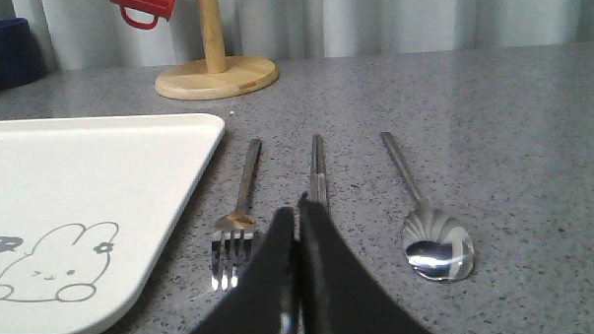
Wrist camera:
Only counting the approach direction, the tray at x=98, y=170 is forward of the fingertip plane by 9.7 inches.
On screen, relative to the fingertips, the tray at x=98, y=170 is higher.
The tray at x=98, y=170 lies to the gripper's left.
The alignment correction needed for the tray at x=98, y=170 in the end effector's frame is 6.2 inches to the left and 4.4 inches down.
